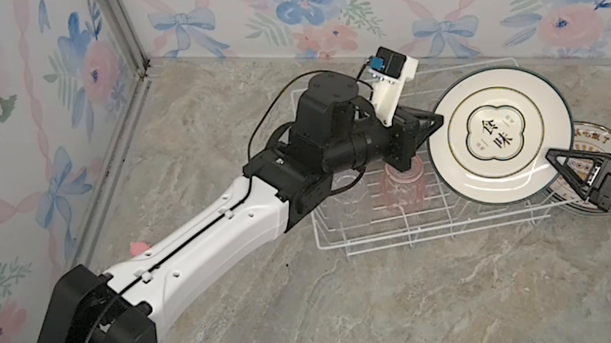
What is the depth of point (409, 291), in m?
0.904
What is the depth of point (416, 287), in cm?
90.5
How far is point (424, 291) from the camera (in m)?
0.904
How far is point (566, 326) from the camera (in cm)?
86.7
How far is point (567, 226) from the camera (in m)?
0.976
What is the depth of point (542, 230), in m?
0.974
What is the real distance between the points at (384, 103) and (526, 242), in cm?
44.4
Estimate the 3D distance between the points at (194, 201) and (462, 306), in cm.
51.0
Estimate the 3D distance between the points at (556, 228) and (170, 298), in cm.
72.0
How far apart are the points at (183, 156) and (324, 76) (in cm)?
56.4
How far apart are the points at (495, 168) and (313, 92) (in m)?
0.316
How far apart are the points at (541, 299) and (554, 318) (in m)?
0.034
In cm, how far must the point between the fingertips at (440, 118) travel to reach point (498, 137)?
8.9
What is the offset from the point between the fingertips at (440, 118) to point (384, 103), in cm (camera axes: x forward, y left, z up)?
-7.2, 7.9, 1.8
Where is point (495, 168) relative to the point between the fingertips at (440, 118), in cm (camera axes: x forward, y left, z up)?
2.1, -8.2, -7.1
